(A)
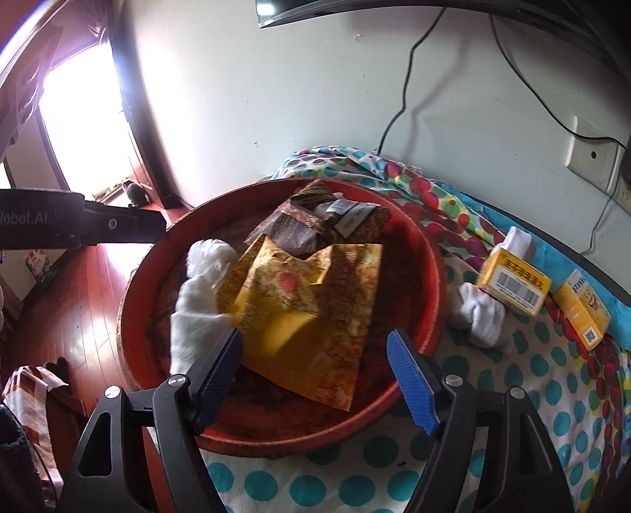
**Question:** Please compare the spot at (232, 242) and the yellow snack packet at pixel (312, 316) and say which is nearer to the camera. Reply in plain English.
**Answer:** When the spot at (232, 242) and the yellow snack packet at pixel (312, 316) are compared by distance to the camera, the closer is the yellow snack packet at pixel (312, 316).

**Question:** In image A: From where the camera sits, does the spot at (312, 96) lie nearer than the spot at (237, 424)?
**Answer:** no

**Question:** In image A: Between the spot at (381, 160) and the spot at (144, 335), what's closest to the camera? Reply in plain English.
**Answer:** Depth-wise, of the spot at (381, 160) and the spot at (144, 335), the nearer is the spot at (144, 335).

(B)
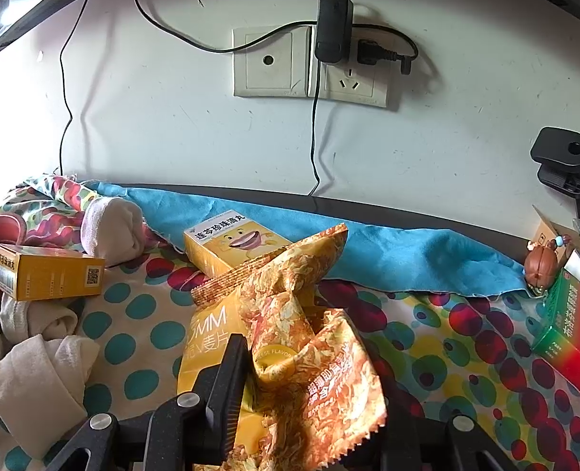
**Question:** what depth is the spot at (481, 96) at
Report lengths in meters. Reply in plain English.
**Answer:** Along the camera's viewing axis, the spot at (481, 96) is 0.249 meters out.

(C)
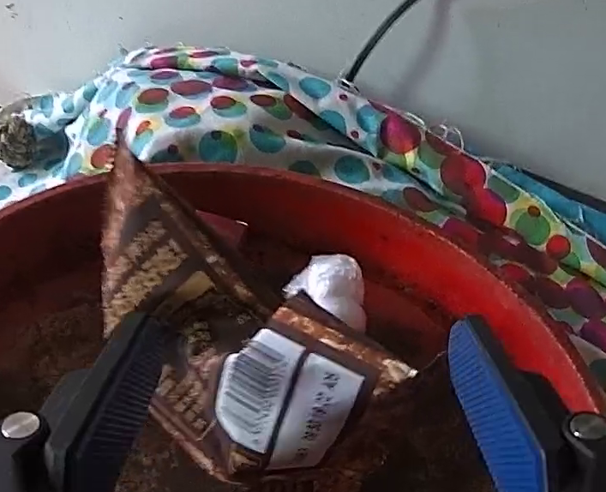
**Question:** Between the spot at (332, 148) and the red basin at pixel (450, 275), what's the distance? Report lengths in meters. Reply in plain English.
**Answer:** The straight-line distance between the spot at (332, 148) and the red basin at pixel (450, 275) is 0.124 meters.

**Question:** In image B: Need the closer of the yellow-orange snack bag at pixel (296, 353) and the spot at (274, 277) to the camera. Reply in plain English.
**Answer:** Of the yellow-orange snack bag at pixel (296, 353) and the spot at (274, 277), the shallower in depth is the yellow-orange snack bag at pixel (296, 353).

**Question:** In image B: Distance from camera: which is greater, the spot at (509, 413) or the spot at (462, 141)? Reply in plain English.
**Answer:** When the spot at (509, 413) and the spot at (462, 141) are compared by camera distance, the farther is the spot at (462, 141).

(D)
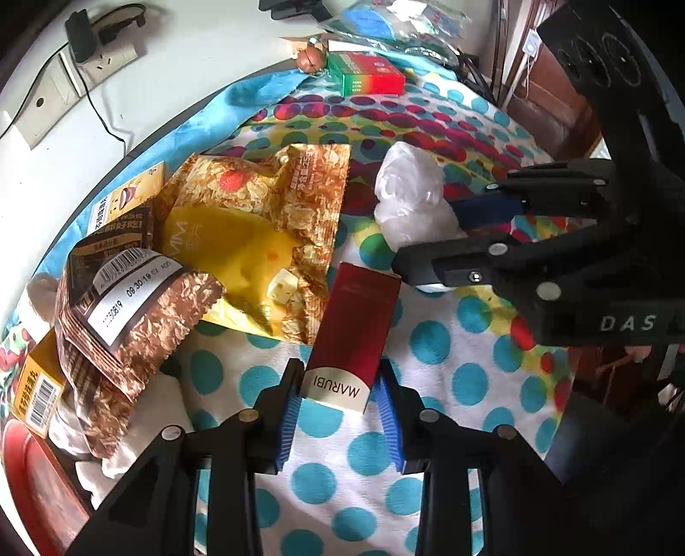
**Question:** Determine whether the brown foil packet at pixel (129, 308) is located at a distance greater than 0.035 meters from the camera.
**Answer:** yes

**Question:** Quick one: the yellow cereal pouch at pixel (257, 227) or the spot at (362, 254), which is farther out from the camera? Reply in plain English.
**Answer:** As for the spot at (362, 254) and the yellow cereal pouch at pixel (257, 227), the farther away is the spot at (362, 254).

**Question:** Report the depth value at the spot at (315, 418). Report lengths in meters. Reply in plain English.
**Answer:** In this image, the depth of the spot at (315, 418) is roughly 0.126 meters.

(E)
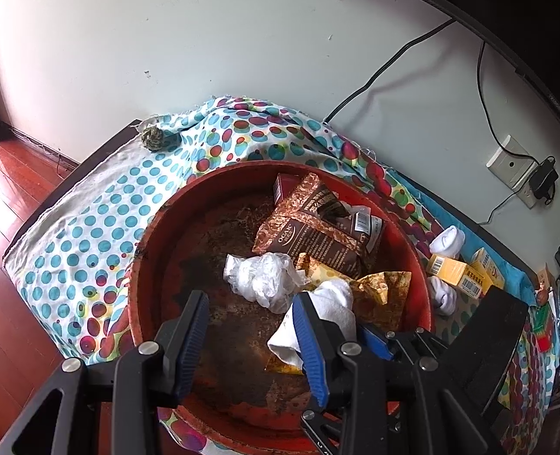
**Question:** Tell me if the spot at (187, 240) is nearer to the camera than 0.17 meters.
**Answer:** no

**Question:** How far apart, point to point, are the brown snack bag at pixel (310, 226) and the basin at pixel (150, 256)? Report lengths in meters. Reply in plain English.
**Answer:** As the crow flies, the brown snack bag at pixel (310, 226) to the basin at pixel (150, 256) is 0.159 meters.

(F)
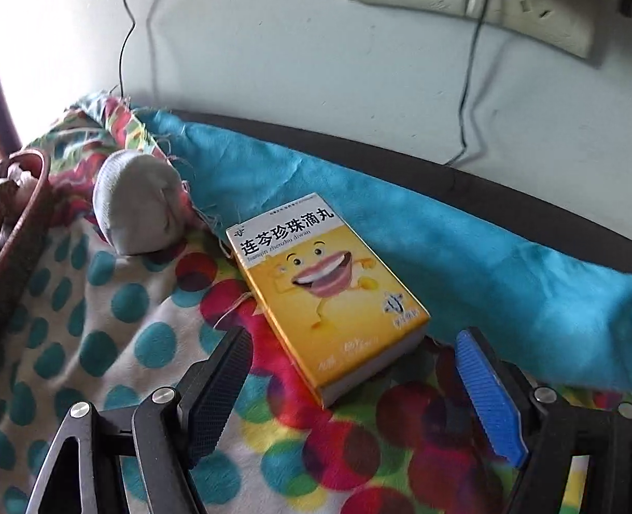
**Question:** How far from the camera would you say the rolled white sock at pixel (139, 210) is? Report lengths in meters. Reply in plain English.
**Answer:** Measured from the camera, the rolled white sock at pixel (139, 210) is 0.157 meters away.

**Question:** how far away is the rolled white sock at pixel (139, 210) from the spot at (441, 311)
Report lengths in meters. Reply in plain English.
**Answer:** The distance from the spot at (441, 311) to the rolled white sock at pixel (139, 210) is 0.168 meters.

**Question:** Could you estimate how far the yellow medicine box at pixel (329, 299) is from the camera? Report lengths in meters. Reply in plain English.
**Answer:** As far as I can tell, the yellow medicine box at pixel (329, 299) is 0.120 meters from the camera.

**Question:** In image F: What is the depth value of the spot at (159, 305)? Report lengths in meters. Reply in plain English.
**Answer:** As far as I can tell, the spot at (159, 305) is 0.155 meters from the camera.

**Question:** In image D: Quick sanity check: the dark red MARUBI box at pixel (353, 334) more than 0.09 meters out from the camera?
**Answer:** yes

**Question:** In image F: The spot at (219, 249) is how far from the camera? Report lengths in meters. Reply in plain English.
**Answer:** The spot at (219, 249) lies at roughly 0.179 meters from the camera.

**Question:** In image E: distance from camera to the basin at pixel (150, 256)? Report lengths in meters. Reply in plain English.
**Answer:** In camera coordinates, the basin at pixel (150, 256) has a depth of 0.226 meters.

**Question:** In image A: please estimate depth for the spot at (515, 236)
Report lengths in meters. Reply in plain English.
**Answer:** The camera sees the spot at (515, 236) at a depth of 0.179 meters.

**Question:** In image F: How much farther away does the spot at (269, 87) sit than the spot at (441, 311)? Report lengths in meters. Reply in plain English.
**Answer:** From the camera, the spot at (269, 87) is more distant than the spot at (441, 311) by 0.121 meters.

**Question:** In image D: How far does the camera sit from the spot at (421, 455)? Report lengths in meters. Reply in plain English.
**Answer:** The z-distance from the camera to the spot at (421, 455) is 0.062 meters.

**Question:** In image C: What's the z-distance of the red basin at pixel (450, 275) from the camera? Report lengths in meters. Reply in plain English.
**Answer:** Relative to the camera, the red basin at pixel (450, 275) sits at a depth of 0.277 meters.

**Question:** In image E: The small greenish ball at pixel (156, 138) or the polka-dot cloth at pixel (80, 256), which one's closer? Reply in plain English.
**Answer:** From the camera's viewpoint, the closer of the polka-dot cloth at pixel (80, 256) and the small greenish ball at pixel (156, 138) is the polka-dot cloth.

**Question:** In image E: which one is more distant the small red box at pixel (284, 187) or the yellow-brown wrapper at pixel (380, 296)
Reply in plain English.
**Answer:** Between the small red box at pixel (284, 187) and the yellow-brown wrapper at pixel (380, 296), the object deeper in the scene is the small red box.

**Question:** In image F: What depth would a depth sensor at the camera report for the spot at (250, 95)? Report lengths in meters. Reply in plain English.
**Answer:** The range from the camera to the spot at (250, 95) is 0.279 meters.

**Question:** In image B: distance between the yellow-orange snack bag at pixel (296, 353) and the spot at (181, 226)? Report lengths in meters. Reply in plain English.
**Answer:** The actual distance between the yellow-orange snack bag at pixel (296, 353) and the spot at (181, 226) is close to 0.227 meters.

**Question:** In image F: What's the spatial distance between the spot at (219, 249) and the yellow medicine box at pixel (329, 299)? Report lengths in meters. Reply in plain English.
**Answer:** From the spot at (219, 249) to the yellow medicine box at pixel (329, 299) it is 0.087 meters.

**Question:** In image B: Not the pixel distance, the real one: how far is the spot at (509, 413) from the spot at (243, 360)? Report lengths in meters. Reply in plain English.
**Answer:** Measured in 3D, the distance from the spot at (509, 413) to the spot at (243, 360) is 0.169 meters.

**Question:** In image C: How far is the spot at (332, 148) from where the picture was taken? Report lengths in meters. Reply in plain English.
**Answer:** The z-distance from the camera to the spot at (332, 148) is 0.348 meters.

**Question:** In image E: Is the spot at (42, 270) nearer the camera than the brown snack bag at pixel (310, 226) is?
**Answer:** no

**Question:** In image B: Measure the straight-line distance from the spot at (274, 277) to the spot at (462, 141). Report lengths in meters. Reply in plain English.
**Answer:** Going straight from the spot at (274, 277) to the spot at (462, 141) covers 0.290 meters.

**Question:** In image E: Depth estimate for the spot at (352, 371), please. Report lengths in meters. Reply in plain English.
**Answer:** Measured from the camera, the spot at (352, 371) is 0.071 meters away.

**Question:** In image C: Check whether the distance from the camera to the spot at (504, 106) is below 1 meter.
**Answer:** yes

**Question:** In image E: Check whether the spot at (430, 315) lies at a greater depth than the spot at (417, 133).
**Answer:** no

